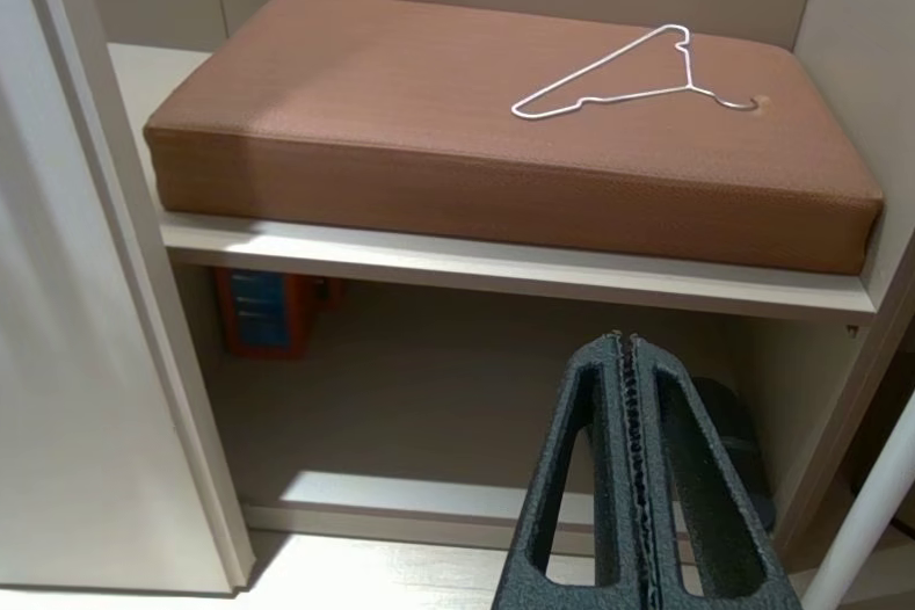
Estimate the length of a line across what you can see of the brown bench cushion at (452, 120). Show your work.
True size ≈ 65.5 cm
Endpoints: (171, 94), (861, 160)
Apparent size = √((861 - 171)² + (160 - 94)²) = 693 px
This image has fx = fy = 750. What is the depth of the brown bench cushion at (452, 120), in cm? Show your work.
Depth = focal length × true size / apparent size = 750 × 65.5 / 693 = 70.9 cm
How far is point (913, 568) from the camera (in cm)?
97.3
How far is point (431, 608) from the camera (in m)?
0.892
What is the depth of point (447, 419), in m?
1.043
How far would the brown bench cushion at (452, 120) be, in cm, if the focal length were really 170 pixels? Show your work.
Depth = focal length × true size / apparent size = 170 × 65.5 / 693 = 16.1 cm
